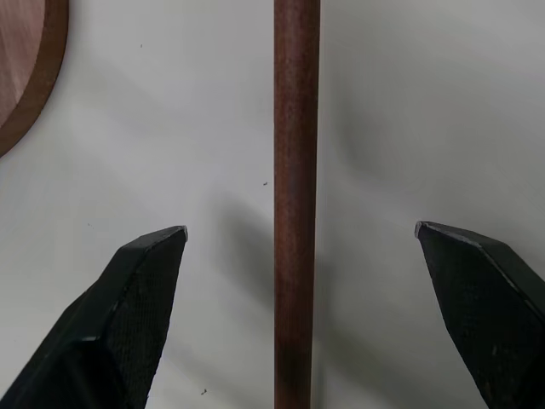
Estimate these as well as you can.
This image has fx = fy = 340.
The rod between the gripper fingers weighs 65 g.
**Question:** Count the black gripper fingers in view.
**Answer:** Two

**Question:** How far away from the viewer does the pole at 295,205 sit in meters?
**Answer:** 0.081

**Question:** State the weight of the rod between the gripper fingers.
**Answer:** 65 g

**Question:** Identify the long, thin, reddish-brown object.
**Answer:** It is a rod that looks like wood.

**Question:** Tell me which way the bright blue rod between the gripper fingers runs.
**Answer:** The rod is reddish-brown, not bright blue, and it runs vertically through the view.

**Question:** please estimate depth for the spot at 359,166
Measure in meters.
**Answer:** 0.106

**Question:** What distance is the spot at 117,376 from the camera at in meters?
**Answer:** 0.060

